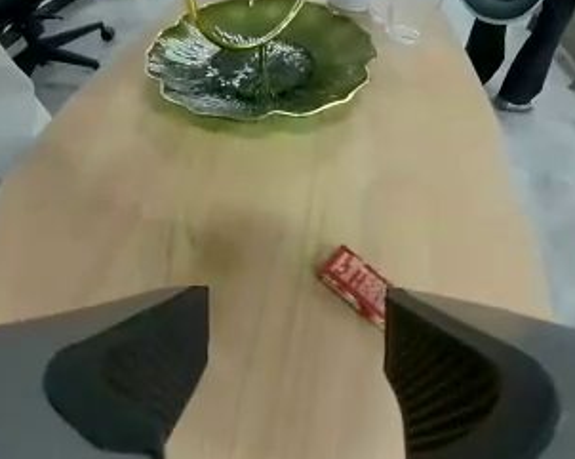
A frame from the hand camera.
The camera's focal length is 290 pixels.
**For this image, determine the depth of pixel <436, 25>.**
0.374 m.

**What distance is pixel <263, 145> from the camera at?**
0.249 m.

**What's the additional depth of the tray seen at <259, 58> compared with the red packet seen at <353, 282>?**
0.098 m.

**closest to cam between pixel <151, 10> and pixel <355, 364>?**
Pixel <355, 364>.

**Let me know the depth of pixel <216, 383>.**
0.172 m.

**Pixel <88, 159> or pixel <99, 279>, farther from camera?**
Pixel <88, 159>.

